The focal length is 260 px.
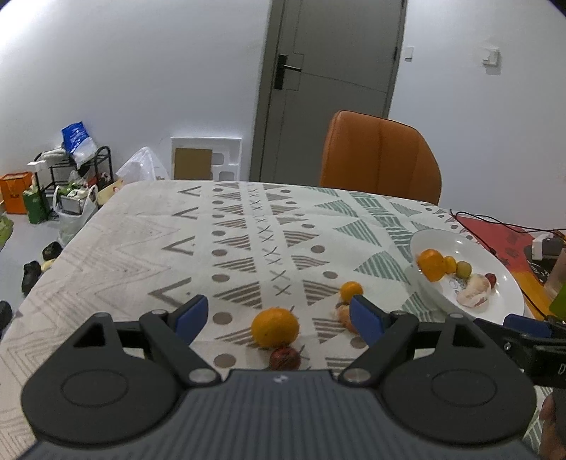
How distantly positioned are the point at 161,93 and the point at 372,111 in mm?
1363

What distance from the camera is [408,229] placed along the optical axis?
434 millimetres

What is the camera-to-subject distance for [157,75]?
1.256 meters

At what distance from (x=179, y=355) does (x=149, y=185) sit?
454 mm

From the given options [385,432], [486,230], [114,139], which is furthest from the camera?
[114,139]

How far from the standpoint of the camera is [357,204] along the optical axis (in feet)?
1.582

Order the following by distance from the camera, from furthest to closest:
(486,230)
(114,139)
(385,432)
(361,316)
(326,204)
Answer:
(114,139) → (486,230) → (326,204) → (361,316) → (385,432)

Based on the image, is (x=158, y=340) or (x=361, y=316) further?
(x=361, y=316)

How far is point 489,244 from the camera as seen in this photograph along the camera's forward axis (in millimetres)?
457

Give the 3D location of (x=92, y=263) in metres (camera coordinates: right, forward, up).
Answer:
(-0.222, 0.253, -0.032)

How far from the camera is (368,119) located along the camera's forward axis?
0.757 metres

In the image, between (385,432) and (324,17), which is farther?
(324,17)

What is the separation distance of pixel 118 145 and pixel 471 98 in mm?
2039

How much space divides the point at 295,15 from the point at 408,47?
0.739 m

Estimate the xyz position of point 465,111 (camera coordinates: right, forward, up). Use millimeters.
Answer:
(857, 896, 579)

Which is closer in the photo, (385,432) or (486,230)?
(385,432)

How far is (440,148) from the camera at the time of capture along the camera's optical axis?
1.105 m

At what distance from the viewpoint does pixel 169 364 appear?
63mm

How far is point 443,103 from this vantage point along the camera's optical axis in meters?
1.031

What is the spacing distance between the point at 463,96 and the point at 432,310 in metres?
1.179

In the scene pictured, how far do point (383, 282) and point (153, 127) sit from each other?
1.644m

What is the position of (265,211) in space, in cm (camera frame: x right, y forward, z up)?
(-2.4, 41.4, 3.9)

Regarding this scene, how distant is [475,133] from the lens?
0.856 metres
